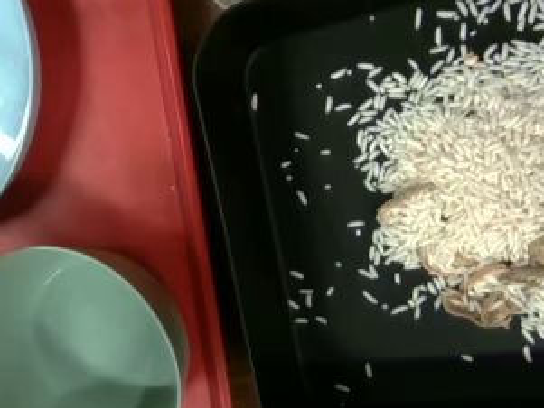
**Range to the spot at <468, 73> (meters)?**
0.243 m.

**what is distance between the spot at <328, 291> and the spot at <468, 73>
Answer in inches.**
4.1 in.

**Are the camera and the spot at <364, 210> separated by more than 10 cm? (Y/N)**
Y.

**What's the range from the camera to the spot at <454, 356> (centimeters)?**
26.2 cm.

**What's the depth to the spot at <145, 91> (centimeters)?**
27.3 cm.

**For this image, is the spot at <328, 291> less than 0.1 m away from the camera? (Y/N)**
N.

